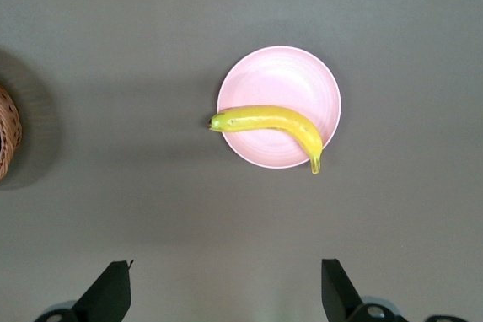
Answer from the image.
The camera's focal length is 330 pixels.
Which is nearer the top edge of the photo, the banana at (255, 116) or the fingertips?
the banana at (255, 116)
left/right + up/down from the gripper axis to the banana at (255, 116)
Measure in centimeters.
right 2.7 cm and up 6.7 cm
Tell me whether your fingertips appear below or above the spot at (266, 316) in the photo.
above
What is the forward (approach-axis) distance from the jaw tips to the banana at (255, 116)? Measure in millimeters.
about 350 mm
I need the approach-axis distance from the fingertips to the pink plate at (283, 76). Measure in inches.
about 14.9 in
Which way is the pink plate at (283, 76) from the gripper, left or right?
right
